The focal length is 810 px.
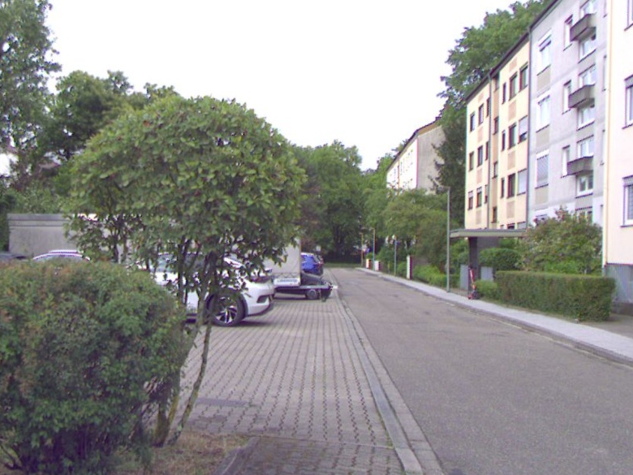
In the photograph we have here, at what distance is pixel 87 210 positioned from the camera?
5.85 metres

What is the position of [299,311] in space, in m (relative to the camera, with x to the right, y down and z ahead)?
(-0.53, 1.91, 21.97)

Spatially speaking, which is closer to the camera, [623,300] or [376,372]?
[376,372]

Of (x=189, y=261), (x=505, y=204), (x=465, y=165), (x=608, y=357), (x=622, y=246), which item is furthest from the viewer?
(x=465, y=165)

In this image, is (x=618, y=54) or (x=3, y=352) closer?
(x=3, y=352)

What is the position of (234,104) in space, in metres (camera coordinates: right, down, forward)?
(-0.59, -0.92, 5.78)

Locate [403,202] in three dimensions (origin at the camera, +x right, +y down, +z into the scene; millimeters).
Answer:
(5487, -2199, 56152)

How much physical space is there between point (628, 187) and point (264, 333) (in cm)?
1435

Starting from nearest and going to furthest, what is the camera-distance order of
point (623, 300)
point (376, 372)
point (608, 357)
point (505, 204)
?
point (376, 372) < point (608, 357) < point (623, 300) < point (505, 204)

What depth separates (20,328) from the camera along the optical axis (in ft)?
12.2

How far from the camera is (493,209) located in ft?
179

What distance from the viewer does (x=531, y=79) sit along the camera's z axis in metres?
45.4

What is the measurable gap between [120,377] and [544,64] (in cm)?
3753

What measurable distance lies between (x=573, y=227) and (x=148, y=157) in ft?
76.4

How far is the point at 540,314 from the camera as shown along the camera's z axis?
21.3 meters

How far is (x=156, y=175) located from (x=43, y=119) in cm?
4644

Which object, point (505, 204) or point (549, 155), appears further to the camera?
point (505, 204)

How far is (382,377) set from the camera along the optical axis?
1034cm

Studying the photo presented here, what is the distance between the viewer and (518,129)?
47957mm

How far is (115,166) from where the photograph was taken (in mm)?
5684

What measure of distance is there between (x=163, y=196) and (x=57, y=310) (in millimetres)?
1673

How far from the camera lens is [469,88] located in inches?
2782

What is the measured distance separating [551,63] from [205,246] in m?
38.6
